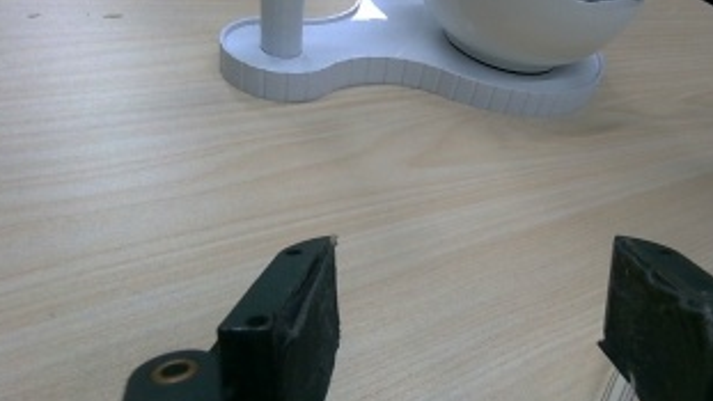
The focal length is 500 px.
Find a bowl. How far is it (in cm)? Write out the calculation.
Location: (528, 14)
Edges: (434, 17), (631, 17)
Span in pixels = 631 - 434 = 197 px
True span ≈ 10.4 cm
Distance = focal length * true span / span in pixels = 500 * 10.4 / 197 = 26.4 cm
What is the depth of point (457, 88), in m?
0.274
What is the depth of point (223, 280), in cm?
16.0
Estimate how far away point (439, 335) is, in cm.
16.6
